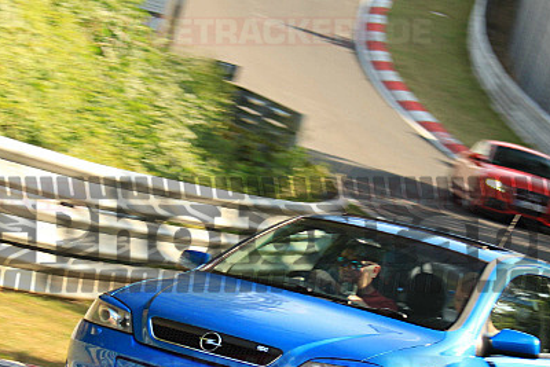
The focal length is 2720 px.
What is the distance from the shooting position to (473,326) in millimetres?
14807

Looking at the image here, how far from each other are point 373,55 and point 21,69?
41.0 m

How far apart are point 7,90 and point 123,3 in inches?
213

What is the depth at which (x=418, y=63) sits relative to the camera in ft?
213

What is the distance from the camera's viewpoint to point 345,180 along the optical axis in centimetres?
4373

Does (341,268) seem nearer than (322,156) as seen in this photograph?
Yes

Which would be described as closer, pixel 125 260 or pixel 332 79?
pixel 125 260

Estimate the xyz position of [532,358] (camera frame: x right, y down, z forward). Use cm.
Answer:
(139, 94, 1469)

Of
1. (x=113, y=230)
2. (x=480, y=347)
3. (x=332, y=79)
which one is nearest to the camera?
(x=480, y=347)

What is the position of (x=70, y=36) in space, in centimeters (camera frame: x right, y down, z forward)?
(-196, -141, 2607)

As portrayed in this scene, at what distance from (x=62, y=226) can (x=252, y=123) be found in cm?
949

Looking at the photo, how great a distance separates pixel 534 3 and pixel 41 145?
46713 mm

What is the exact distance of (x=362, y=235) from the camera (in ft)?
53.3

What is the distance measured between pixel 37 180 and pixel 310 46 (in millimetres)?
43196

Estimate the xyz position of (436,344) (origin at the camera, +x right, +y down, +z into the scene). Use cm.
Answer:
(84, 84, 1420)

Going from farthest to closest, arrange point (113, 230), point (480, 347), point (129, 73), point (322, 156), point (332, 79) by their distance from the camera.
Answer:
point (332, 79) > point (322, 156) > point (129, 73) > point (113, 230) > point (480, 347)

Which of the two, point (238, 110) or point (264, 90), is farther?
point (264, 90)

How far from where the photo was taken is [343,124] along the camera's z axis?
52.4m

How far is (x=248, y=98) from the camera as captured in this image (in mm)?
30396

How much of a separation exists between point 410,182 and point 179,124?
2019 cm

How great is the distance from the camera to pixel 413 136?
53.6 meters

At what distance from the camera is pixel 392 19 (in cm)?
7105

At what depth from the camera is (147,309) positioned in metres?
14.2
